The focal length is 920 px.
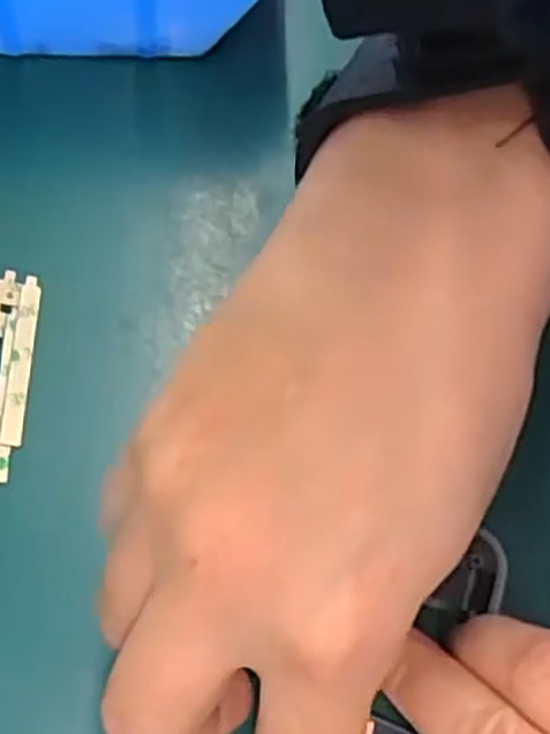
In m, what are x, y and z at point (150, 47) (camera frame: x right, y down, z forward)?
(-0.044, -0.112, 0.314)

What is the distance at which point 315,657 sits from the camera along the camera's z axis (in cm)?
16.6

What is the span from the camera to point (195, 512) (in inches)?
6.79

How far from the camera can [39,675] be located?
23.4cm

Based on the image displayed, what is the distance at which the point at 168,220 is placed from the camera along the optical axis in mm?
294

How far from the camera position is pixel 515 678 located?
7.88 inches

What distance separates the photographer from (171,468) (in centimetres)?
18.0

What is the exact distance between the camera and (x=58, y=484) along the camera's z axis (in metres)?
0.254

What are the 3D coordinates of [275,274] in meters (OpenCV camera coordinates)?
(0.000, -0.019, 0.185)

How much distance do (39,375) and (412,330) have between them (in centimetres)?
13.4

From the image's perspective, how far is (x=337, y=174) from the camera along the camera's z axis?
0.603 ft

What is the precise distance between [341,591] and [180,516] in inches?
1.27

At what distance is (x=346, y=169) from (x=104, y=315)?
118 millimetres

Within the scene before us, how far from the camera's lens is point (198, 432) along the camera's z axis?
181 mm

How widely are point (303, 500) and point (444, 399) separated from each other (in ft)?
0.102

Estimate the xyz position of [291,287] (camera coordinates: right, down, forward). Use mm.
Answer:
(3, -16, 181)
